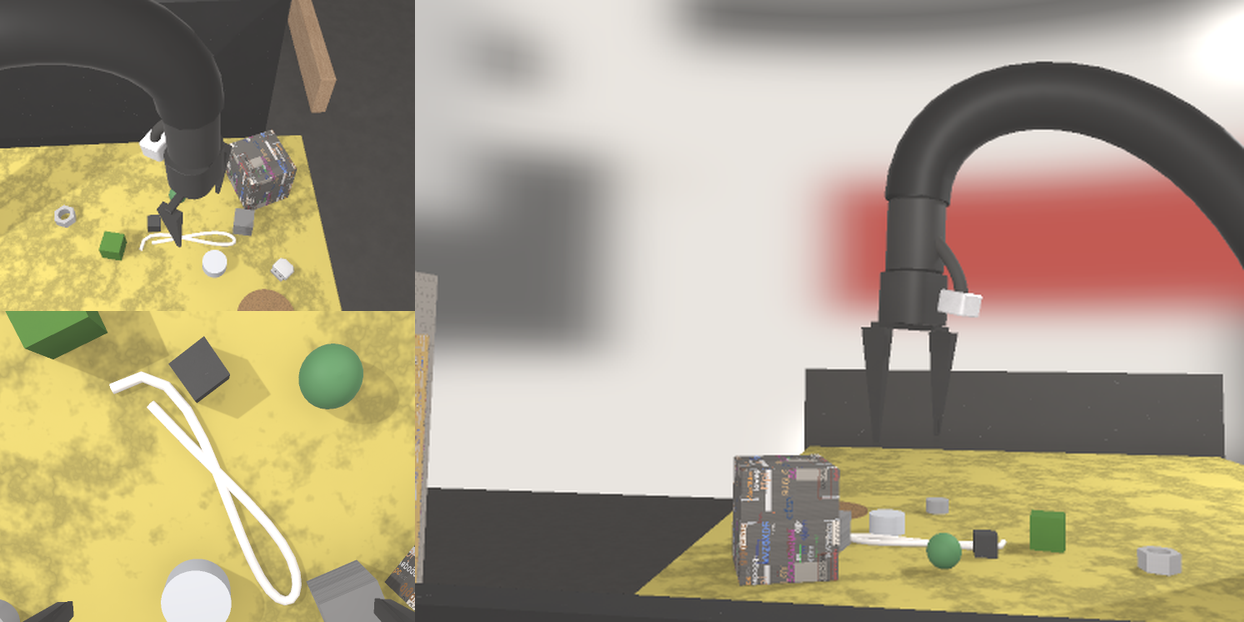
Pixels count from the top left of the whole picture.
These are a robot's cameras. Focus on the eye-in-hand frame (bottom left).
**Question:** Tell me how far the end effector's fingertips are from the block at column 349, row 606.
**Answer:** 10.6 cm

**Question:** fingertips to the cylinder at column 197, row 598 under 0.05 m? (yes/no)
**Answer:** no

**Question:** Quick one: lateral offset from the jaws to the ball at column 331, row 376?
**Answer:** right 5.1 cm

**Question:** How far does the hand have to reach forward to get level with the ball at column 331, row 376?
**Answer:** 7.2 cm

